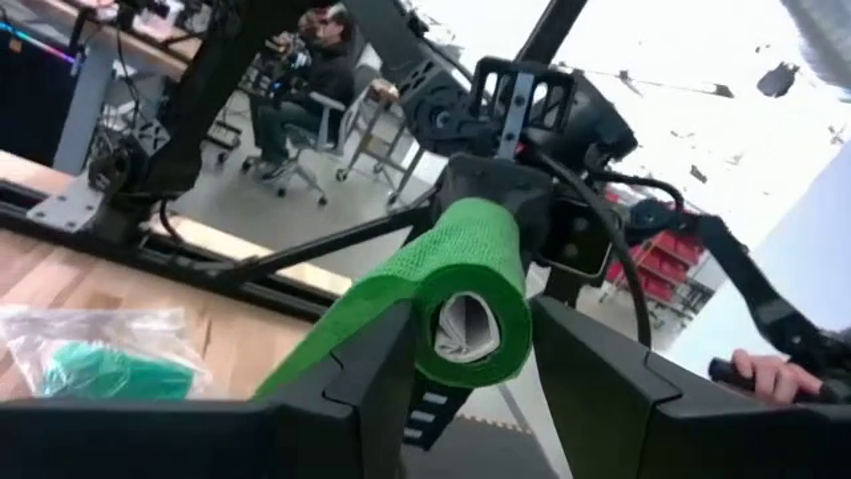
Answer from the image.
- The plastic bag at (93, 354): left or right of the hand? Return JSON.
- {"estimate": "left"}
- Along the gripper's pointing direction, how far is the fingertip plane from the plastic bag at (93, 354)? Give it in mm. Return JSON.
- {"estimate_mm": 200}
